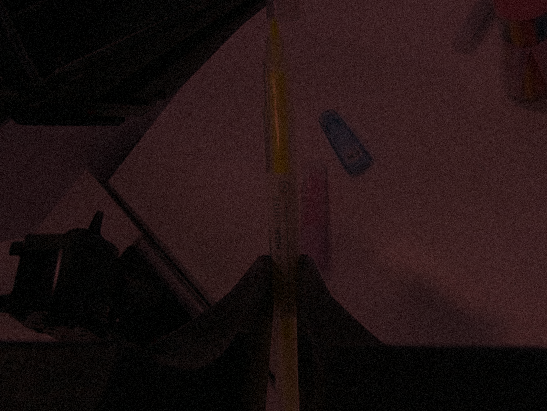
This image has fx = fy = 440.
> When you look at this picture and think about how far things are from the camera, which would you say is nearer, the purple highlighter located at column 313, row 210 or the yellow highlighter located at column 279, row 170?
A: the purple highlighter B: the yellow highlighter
B
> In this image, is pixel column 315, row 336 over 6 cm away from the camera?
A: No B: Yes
B
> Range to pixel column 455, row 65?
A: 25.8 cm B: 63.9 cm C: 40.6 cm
C
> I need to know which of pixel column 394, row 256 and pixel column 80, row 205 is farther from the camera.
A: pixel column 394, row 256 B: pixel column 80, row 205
B
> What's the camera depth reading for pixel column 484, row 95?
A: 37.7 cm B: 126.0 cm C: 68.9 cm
A
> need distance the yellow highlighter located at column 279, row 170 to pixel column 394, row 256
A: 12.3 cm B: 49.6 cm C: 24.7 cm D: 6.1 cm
C
